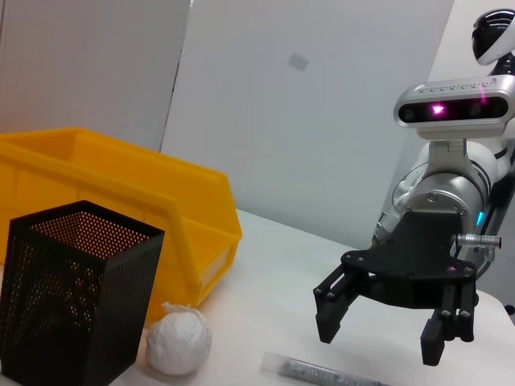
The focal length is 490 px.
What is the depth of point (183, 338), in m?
0.365
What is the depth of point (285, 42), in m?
0.797
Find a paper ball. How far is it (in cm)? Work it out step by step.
Pixel: (179, 339)
Edges: (148, 333), (209, 349)
Apparent size = √((209 − 148)² + (349 − 333)²) = 63 px
True size ≈ 4.8 cm
Distance = focal length × true size / apparent size = 490 × 4.8 / 63 = 37.3 cm
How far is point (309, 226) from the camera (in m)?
0.859
